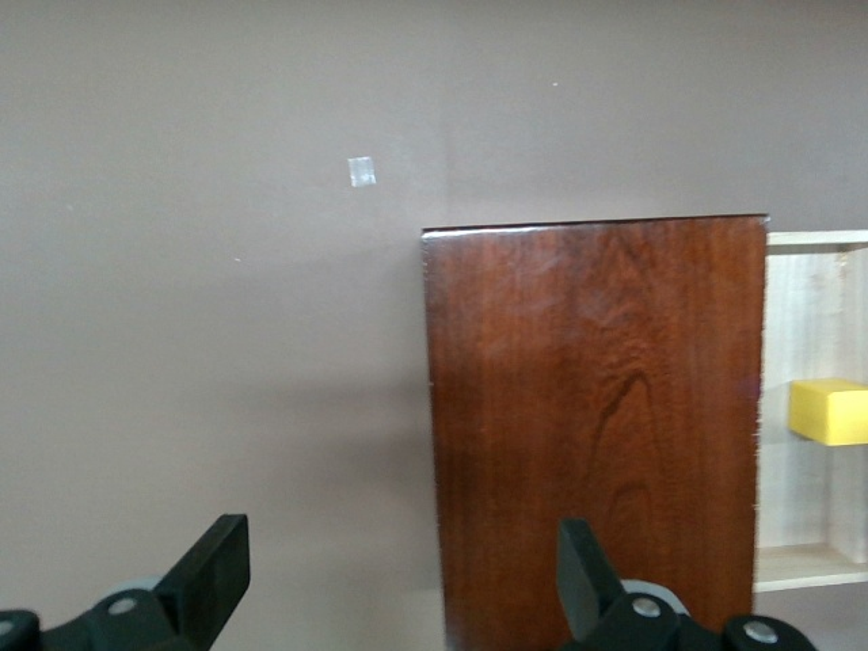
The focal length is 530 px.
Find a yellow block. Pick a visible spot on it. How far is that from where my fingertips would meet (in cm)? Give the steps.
Where the fingertips would meet: at (405, 530), depth ~ 16.4 cm
Yellow block: at (827, 407), depth ~ 45.6 cm
Ahead = object depth - fingertip depth = 45.6 - 16.4 = 29.2 cm
Right of the fingertips ~ 35.2 cm
Down from the fingertips ~ 0.5 cm
Total distance = sqrt(ahead**2 + right**2 + down**2) = sqrt(29.2**2 + 35.2**2 + 0.5**2) = 45.7 cm
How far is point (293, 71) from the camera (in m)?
0.549
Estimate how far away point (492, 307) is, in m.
0.381
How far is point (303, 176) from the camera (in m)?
0.564
